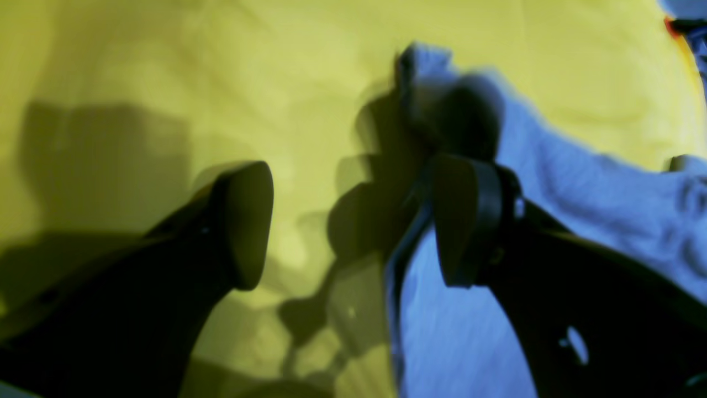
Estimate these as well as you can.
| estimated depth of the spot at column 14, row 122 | 9.2 centimeters |
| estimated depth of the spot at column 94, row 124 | 10.1 centimeters |
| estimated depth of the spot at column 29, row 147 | 9.3 centimeters |
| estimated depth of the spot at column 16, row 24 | 9.6 centimeters |
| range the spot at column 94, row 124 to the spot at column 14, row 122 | 2.0 centimeters |
